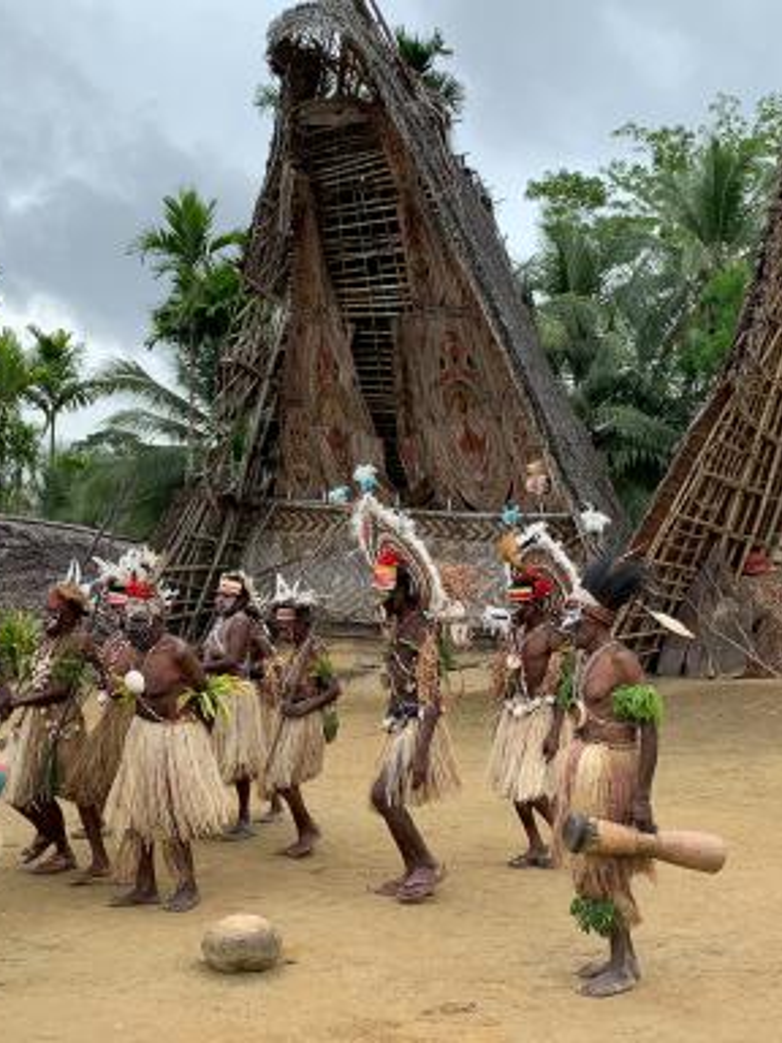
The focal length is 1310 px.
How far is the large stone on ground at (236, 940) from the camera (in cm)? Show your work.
Edges: (200, 943), (282, 943)
Actual size ≈ 29.6 cm
Apparent size = 282 - 200 = 82 px
Depth = focal length * actual size / apparent size = 1310 * 29.6 / 82 = 472.9 cm
